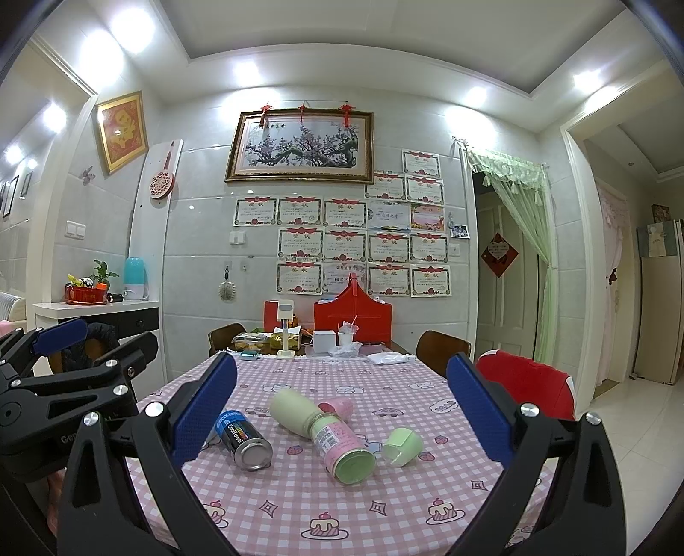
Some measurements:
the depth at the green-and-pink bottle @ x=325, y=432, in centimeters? approx. 37 centimeters
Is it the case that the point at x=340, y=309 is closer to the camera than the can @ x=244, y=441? no
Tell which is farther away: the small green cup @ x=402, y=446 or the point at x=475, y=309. the point at x=475, y=309
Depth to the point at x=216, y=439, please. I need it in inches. approx. 15 inches
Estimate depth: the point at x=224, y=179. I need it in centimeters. approx. 154 centimeters
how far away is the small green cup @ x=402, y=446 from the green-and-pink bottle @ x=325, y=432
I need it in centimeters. approx. 12 centimeters
